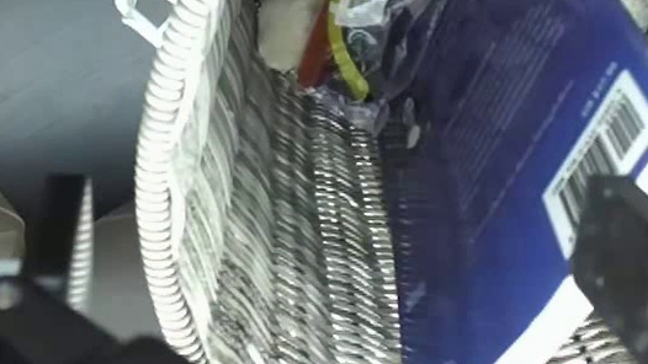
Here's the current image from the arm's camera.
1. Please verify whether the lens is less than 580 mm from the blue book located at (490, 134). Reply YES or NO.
YES
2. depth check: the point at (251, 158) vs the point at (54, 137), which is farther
Comparing the point at (54, 137) and the point at (251, 158), the more distant object is the point at (54, 137).
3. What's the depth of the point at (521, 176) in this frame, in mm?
Along the camera's viewing axis, the point at (521, 176) is 328 mm out.
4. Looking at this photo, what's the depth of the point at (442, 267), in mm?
The depth of the point at (442, 267) is 369 mm.
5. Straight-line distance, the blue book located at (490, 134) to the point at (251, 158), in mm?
The direct distance between the blue book located at (490, 134) and the point at (251, 158) works out to 97 mm.
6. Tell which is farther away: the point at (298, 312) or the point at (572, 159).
For the point at (298, 312) versus the point at (572, 159), the deeper object is the point at (298, 312).
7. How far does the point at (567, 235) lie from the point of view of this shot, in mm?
The distance between the lens and the point at (567, 235) is 290 mm.
